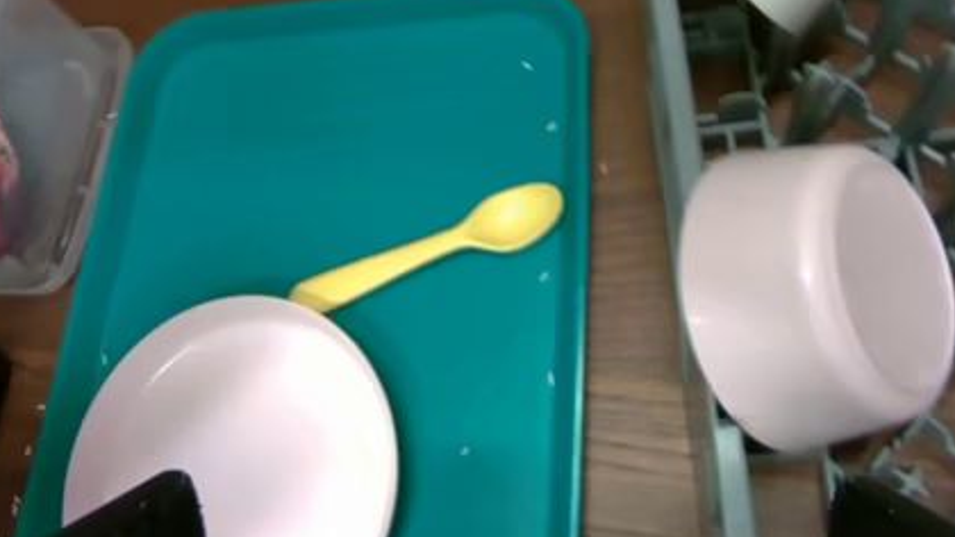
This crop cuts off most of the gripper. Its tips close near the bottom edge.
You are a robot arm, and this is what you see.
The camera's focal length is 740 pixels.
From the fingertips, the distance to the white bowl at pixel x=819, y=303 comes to 169mm.
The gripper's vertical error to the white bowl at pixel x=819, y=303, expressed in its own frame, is 43mm down.
